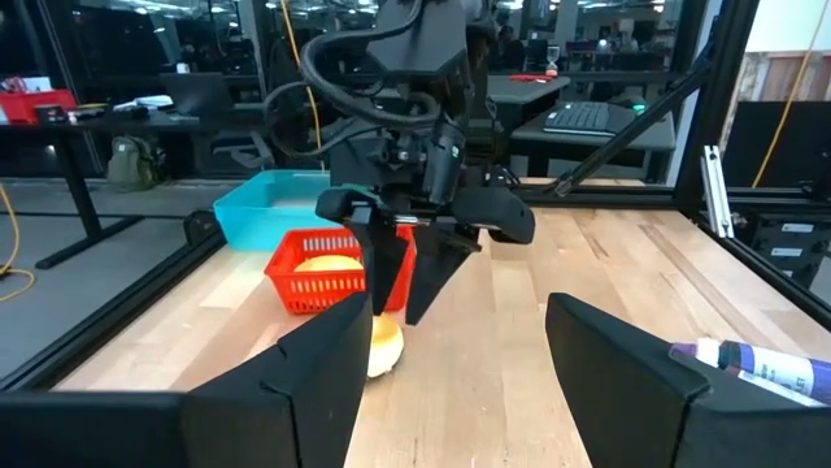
fingertips to the doughnut at (384, 351)	0.269m
